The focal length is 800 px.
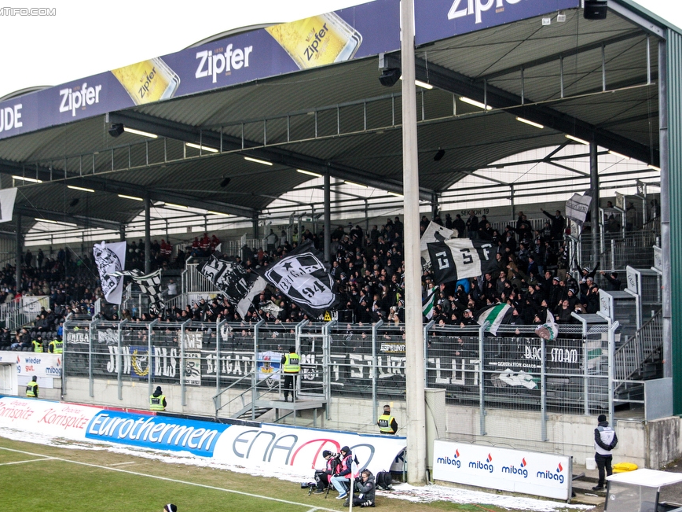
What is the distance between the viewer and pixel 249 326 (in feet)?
82.6

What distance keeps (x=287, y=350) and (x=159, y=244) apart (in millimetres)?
25025

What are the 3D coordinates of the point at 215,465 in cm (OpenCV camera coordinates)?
(-322, 536, 2041)

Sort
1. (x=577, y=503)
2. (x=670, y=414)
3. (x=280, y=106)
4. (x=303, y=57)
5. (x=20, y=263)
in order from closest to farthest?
1. (x=577, y=503)
2. (x=670, y=414)
3. (x=303, y=57)
4. (x=280, y=106)
5. (x=20, y=263)

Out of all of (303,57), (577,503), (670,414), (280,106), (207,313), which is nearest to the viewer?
(577,503)

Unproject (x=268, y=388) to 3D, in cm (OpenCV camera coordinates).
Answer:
(-226, 410, 2474)

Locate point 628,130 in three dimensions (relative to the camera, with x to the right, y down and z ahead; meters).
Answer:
(10.66, -4.63, 29.67)

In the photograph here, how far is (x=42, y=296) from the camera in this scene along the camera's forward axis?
45.7 m

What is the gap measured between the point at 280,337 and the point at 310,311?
3989 millimetres

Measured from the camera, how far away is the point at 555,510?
15225 mm

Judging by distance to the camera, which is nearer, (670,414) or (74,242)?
(670,414)

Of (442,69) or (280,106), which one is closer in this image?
(442,69)

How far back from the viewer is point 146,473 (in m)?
19.3

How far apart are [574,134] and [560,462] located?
599 inches

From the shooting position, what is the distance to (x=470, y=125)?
30.8 metres

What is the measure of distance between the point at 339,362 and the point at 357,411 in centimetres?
148

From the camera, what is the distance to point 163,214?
49269mm

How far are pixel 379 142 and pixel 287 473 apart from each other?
17033mm

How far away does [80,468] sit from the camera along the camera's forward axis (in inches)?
788

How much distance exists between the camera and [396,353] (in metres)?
21.5

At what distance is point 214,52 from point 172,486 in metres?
12.8

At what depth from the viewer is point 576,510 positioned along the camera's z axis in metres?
15.2
